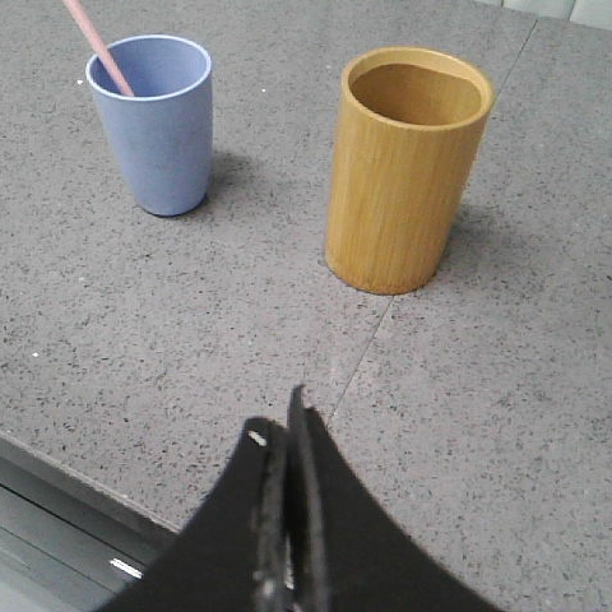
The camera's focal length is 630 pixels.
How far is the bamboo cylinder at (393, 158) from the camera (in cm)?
37.6
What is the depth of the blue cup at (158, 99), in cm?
41.5
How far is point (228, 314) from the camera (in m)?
0.404
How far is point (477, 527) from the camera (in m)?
0.316
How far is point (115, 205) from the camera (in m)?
0.472
